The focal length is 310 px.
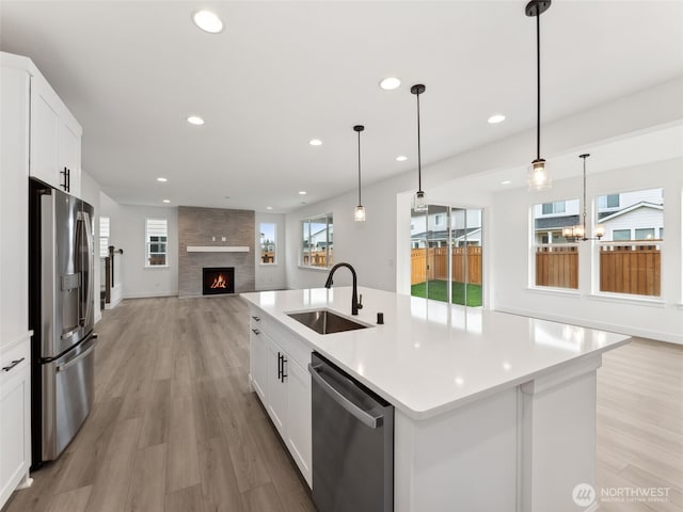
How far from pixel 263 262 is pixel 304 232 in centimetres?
200

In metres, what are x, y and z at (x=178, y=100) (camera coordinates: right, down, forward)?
(-1.46, -1.39, 2.77)

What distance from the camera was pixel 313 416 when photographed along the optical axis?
1518mm

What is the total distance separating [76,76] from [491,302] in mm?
7601

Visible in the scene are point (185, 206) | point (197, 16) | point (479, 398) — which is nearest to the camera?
point (479, 398)

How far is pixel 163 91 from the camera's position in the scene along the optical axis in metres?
2.59

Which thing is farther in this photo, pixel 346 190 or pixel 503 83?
pixel 346 190

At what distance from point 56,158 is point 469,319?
2959 millimetres

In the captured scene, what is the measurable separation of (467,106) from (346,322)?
232 cm

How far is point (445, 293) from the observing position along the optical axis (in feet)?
21.8

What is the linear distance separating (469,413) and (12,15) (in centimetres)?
306

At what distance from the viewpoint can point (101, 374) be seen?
3303 mm

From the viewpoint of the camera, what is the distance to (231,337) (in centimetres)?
478

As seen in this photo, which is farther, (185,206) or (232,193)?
(185,206)

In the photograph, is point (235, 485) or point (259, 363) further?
point (259, 363)

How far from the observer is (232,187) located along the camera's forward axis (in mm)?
6508

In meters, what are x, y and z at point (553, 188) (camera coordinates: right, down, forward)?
(4.00, -1.28, 5.82)

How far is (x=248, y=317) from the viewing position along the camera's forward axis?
6188 mm

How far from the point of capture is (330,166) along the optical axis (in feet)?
16.5

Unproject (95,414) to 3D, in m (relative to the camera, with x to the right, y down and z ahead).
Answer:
(-2.01, 1.29, 2.52)

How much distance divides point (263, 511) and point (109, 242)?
867 cm

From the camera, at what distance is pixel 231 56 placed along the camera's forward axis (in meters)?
2.12

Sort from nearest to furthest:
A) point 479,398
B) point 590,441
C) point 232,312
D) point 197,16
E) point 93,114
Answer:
point 479,398 → point 590,441 → point 197,16 → point 93,114 → point 232,312
